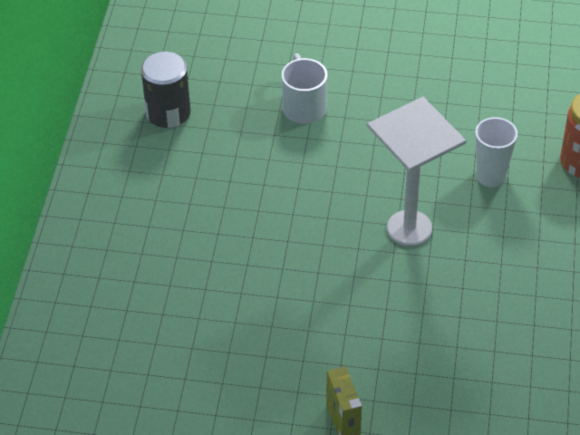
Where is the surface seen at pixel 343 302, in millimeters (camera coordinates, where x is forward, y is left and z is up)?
(2375, -81, -127)

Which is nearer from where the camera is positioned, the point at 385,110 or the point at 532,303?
the point at 532,303

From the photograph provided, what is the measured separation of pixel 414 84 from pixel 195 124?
0.376m

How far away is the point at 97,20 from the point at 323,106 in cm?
139.8

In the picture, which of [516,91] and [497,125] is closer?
[497,125]

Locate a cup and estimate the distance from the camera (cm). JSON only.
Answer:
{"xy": [494, 149], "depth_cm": 243.9}

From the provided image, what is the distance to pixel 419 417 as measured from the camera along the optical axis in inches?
88.26

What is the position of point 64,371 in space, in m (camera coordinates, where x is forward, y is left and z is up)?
(2.300, 0.327, -0.223)

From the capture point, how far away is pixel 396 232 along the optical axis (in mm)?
2450

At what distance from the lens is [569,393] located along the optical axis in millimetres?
2264

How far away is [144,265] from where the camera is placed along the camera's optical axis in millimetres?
2424

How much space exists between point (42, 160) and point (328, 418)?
4.980 ft

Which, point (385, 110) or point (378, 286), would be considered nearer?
point (378, 286)

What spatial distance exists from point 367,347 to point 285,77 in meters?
0.521

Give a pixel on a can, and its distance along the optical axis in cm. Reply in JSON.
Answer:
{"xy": [166, 90], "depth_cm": 253.7}

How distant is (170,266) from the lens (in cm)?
242.2

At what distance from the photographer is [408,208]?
2.413 meters

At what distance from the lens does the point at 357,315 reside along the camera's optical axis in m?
2.358

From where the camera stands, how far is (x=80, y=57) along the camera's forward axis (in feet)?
12.410
